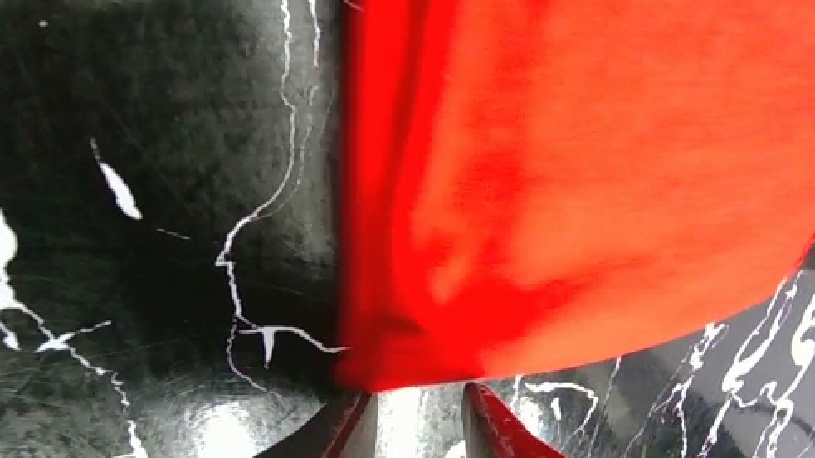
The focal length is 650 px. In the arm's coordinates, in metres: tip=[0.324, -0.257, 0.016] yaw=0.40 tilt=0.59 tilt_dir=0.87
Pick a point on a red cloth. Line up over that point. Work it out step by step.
Red cloth: pixel (614, 112)
Going straight down, the gripper lands at: (404, 390)
Gap right in the image ~ 0.051 m
Gap up in the image ~ 0.059 m
Image right, in the arm's axes = (cos(yaw), sin(yaw)) = (cos(0.40), sin(0.40)) = (0.921, 0.389)
Image up, in the arm's axes = (-sin(yaw), cos(yaw)) = (-0.389, 0.921)
Move = gap right * image right + gap up * image up = 0.051 * (0.921, 0.389) + 0.059 * (-0.389, 0.921) = (0.024, 0.074) m
New position = tip + move = (0.324, -0.257) + (0.024, 0.074) = (0.348, -0.183) m
Length of the move = sqrt(0.024**2 + 0.074**2) = 0.078 m
Lined up to begin with (within 0.02 m)? 0.078 >= 0.02, so no
